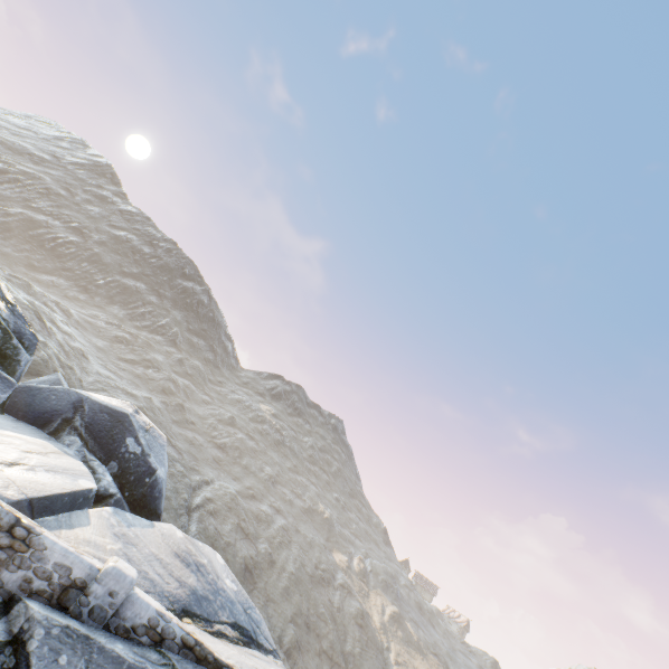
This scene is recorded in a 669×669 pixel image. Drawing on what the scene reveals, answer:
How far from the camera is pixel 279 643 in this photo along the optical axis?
91.6 feet

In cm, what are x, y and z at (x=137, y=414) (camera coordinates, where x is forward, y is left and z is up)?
(1735, 968, -394)

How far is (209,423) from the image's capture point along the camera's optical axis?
57443 mm

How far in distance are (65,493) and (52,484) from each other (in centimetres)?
46

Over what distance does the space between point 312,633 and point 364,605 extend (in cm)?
1551

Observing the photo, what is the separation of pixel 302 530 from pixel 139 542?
1732 inches

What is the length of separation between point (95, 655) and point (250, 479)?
4851cm

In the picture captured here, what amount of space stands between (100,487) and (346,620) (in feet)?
128

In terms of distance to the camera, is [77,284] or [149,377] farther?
[77,284]

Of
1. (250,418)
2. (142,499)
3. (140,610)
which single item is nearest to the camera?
(140,610)

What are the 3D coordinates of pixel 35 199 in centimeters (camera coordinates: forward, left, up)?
(6830, 5746, 2573)

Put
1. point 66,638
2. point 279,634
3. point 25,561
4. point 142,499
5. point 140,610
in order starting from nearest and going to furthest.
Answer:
point 66,638 → point 25,561 → point 140,610 → point 142,499 → point 279,634

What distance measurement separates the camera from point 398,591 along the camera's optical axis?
58435 millimetres

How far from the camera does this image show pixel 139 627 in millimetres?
7220

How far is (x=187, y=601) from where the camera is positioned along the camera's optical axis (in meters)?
11.1

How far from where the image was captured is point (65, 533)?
9.23 m

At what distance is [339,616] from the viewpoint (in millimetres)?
39414

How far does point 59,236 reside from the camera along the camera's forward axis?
6728 centimetres

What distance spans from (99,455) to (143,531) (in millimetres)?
4670

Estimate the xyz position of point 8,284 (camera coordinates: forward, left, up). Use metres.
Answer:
(33.35, 30.67, 4.62)

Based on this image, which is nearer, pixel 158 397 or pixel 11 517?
pixel 11 517

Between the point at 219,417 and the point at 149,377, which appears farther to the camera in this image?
the point at 219,417

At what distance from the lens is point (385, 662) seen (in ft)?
130
